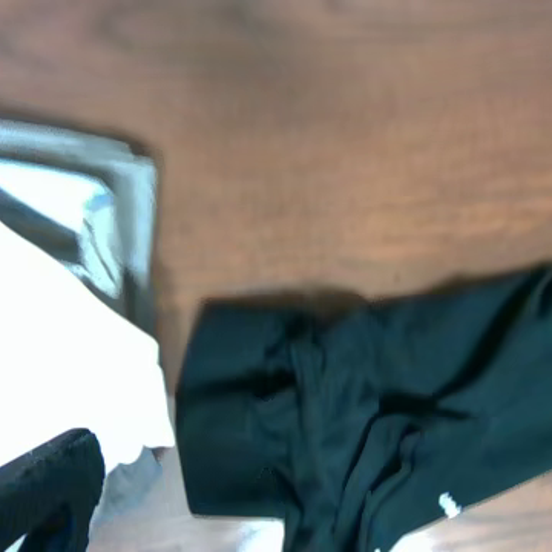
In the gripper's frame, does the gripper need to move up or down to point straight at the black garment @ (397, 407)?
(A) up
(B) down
(B) down
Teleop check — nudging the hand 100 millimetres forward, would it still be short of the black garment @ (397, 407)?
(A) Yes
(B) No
(A) Yes
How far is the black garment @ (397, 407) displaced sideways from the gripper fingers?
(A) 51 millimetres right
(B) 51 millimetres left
(A) 51 millimetres right
